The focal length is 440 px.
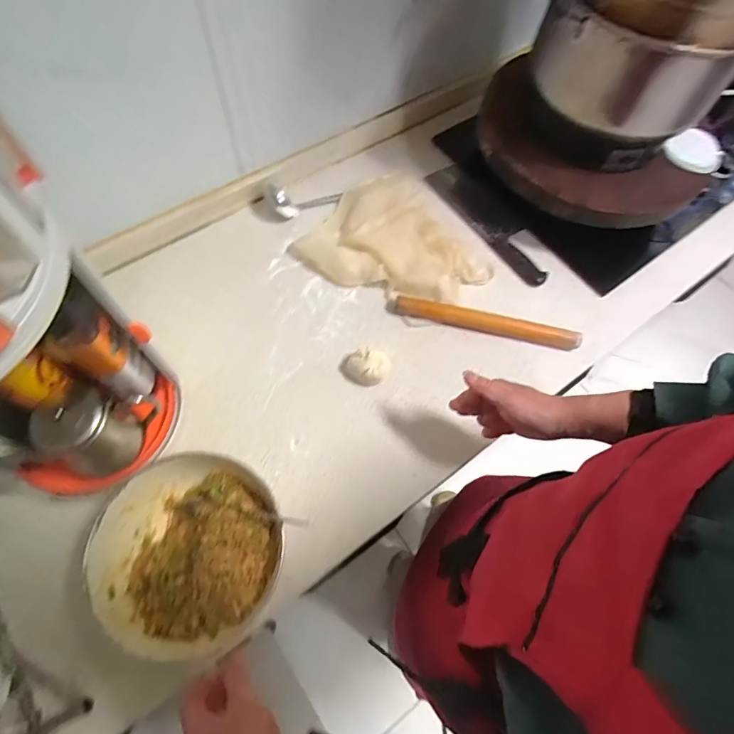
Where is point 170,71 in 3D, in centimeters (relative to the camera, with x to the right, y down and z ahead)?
(-24.8, -37.3, 55.8)

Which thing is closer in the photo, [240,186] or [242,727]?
[242,727]

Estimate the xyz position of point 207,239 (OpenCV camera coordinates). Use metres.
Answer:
(-0.263, -0.210, 0.728)

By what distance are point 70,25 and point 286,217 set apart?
33.9cm

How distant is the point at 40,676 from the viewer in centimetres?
46.9

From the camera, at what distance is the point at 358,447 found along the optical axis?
23.65 inches

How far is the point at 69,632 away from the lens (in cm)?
52.7

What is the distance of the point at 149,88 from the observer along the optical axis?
1.902 ft

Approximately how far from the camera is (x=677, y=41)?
1.466 feet

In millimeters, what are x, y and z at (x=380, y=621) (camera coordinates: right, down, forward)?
(34, 659, 1147)

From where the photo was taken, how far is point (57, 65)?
55.2cm

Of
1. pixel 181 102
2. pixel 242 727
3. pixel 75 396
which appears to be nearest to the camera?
pixel 242 727

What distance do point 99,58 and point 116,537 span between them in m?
0.58

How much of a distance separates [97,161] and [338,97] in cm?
42.7

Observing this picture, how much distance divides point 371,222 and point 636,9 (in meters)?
0.39

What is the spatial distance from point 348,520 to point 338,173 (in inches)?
22.71

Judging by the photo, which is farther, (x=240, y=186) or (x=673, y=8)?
(x=240, y=186)

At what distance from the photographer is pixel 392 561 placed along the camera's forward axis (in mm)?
1226

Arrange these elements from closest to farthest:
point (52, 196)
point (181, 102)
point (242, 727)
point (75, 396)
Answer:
1. point (242, 727)
2. point (75, 396)
3. point (181, 102)
4. point (52, 196)

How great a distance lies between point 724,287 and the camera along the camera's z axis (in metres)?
1.35

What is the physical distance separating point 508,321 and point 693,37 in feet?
1.18

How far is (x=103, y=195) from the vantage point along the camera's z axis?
0.69 m

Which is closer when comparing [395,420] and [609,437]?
[609,437]
